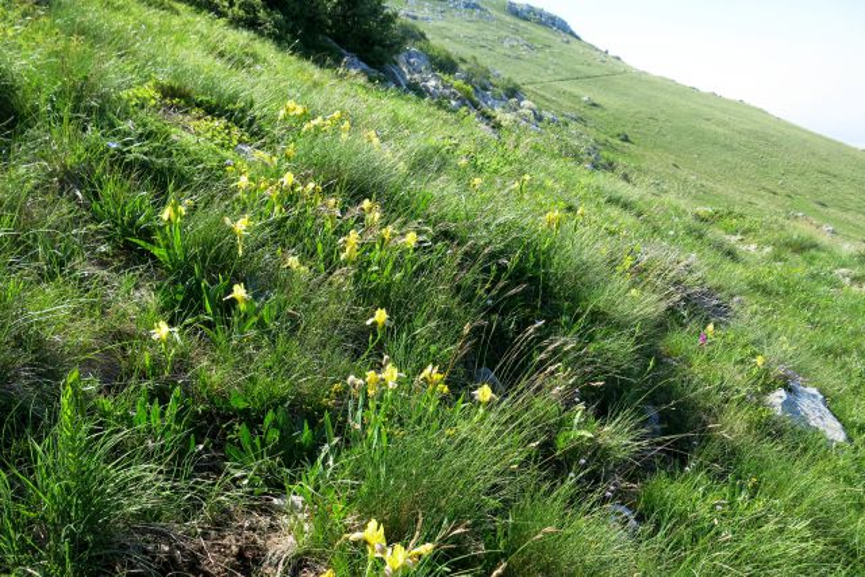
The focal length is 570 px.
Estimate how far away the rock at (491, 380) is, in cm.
389.1
